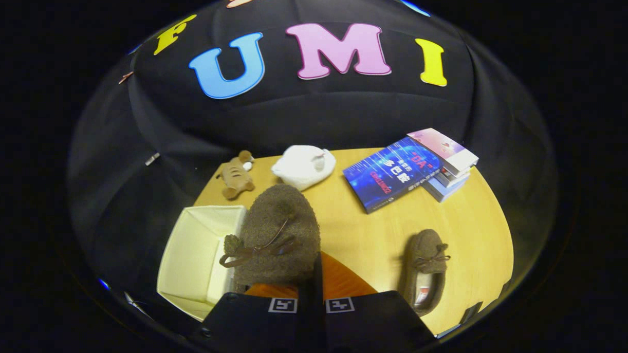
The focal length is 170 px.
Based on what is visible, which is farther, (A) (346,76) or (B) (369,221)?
(A) (346,76)

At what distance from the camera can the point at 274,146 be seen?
744mm

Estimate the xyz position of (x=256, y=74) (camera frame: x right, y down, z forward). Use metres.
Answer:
(-0.215, -0.447, 0.498)

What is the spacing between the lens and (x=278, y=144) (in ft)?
2.415

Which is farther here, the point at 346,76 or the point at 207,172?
the point at 207,172

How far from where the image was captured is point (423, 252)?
0.818ft

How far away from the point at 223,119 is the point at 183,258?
0.642 m

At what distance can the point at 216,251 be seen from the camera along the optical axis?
0.381 metres

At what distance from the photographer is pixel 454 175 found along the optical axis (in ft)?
1.185

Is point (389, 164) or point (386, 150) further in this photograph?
point (386, 150)

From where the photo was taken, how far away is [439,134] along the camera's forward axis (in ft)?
1.642

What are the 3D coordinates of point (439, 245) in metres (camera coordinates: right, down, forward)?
(0.255, 0.155, 0.243)

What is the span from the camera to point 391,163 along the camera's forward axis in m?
0.455

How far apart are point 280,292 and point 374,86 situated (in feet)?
2.314

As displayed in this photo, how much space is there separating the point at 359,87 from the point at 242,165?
58.2 cm

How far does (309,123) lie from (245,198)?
41.6 centimetres

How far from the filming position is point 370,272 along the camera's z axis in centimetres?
29.0
